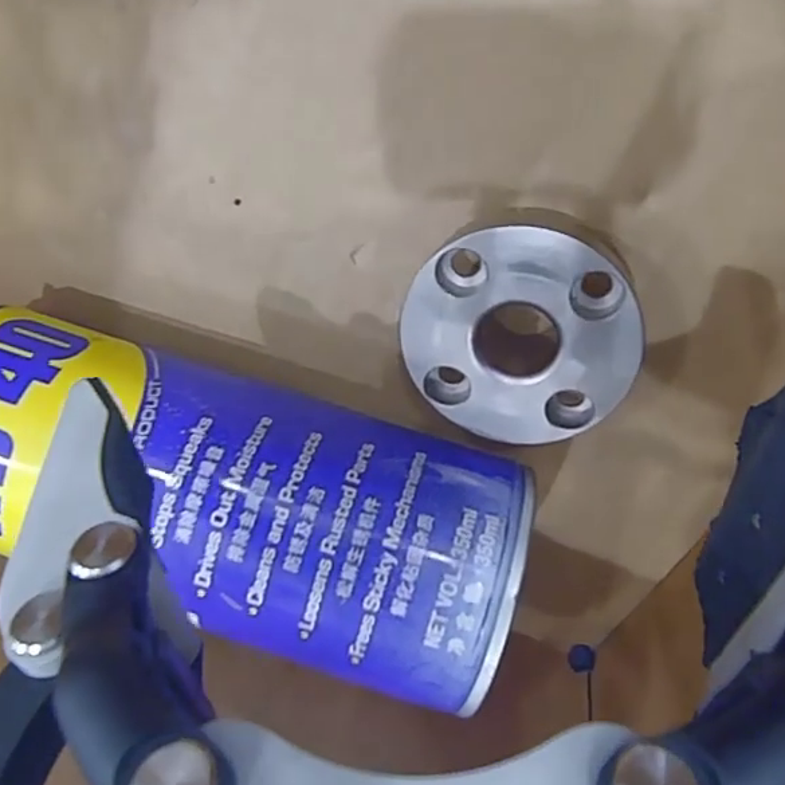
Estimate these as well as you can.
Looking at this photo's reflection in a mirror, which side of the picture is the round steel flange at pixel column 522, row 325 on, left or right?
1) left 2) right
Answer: 1
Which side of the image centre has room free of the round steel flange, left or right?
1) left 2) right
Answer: 1
